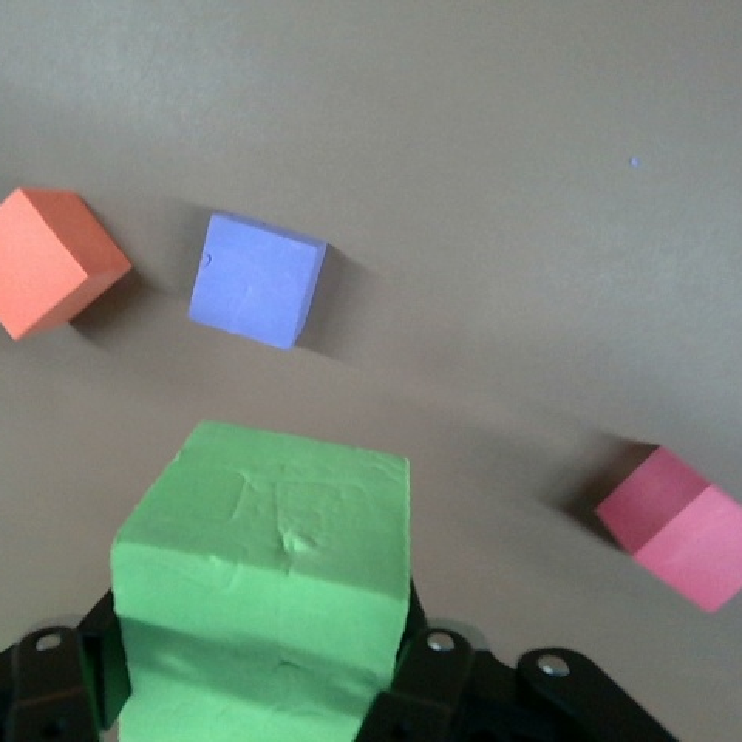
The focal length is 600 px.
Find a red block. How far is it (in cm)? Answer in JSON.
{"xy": [42, 258], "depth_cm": 32.9}
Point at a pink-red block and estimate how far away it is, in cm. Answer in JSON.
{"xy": [684, 529], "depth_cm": 33.2}
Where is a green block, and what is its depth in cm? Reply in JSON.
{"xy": [262, 578], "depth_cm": 11.5}
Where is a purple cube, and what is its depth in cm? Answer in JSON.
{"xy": [258, 271], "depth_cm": 32.0}
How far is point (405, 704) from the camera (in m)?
0.09
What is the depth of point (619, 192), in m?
0.34
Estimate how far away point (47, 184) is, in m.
0.38
